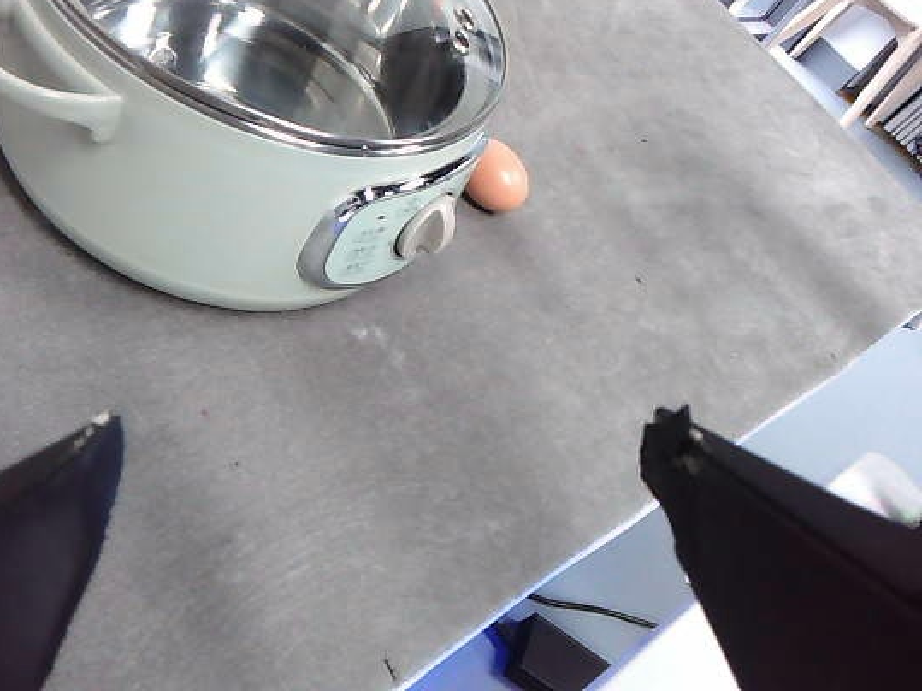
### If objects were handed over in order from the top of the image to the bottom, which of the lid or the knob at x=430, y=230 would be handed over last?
the knob

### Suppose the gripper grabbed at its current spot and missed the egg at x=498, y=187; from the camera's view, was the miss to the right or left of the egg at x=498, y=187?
left

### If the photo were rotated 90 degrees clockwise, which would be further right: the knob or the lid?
the lid

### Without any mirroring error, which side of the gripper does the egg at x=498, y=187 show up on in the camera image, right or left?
right

